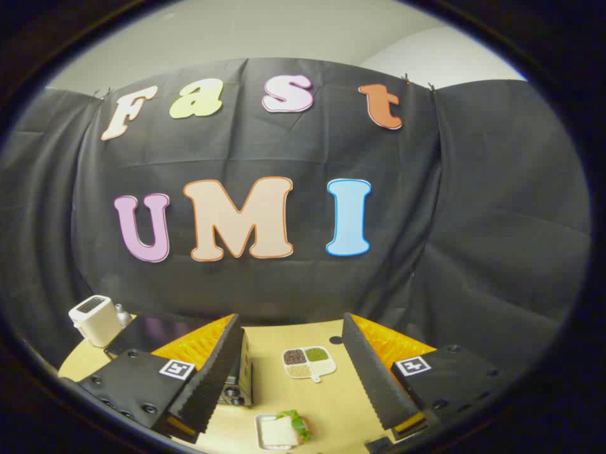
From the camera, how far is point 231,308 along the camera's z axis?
0.710 m

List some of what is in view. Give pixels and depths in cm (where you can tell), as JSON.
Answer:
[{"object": "small white tray", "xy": [263, 421]}, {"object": "white divided dish", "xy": [310, 364], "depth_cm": 50.2}, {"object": "pale wooden table", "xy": [340, 404]}]

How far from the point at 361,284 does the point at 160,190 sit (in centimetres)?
87.8

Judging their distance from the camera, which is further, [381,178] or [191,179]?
[381,178]

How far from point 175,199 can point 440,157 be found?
3.650 feet

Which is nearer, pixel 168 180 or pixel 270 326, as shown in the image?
pixel 168 180

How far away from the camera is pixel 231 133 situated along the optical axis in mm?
623

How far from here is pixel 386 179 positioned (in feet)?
2.443

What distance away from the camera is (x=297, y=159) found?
0.676m

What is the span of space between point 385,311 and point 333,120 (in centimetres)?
98.7

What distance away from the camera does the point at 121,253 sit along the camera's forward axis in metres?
0.611

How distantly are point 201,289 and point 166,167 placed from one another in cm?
53.7

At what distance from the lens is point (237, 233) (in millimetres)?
668

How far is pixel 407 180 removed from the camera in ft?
2.473

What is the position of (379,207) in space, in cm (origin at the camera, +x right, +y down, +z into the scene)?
(29.5, -9.0, 75.7)

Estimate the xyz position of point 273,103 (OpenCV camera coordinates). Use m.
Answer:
(-0.104, -0.524, 0.628)

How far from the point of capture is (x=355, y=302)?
2.620 feet
